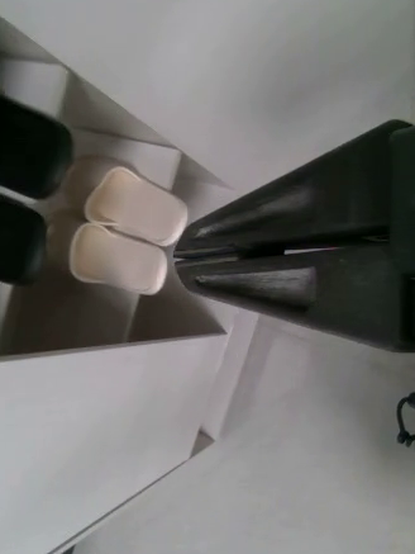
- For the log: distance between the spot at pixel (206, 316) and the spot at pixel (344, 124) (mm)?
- Roughly 482 mm in a straight line.
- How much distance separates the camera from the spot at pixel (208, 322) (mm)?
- The spot at pixel (208, 322) sits about 794 mm away.
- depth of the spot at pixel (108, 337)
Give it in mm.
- Close to 604 mm.
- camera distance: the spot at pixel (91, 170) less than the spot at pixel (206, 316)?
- Yep
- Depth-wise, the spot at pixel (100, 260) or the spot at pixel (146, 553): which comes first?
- The spot at pixel (100, 260), by the look of it.
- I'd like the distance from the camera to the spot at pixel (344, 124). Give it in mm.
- Its depth is about 849 mm.
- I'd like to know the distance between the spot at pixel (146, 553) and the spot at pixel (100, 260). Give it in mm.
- Around 793 mm.
